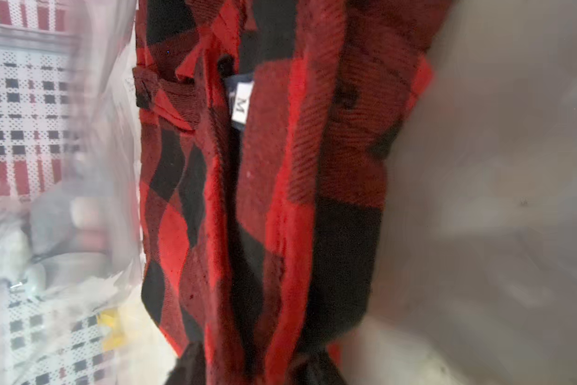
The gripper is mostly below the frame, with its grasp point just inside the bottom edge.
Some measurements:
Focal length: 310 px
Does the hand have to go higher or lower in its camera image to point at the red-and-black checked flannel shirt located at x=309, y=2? Up.
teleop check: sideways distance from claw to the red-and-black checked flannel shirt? Right: 1.2 centimeters.
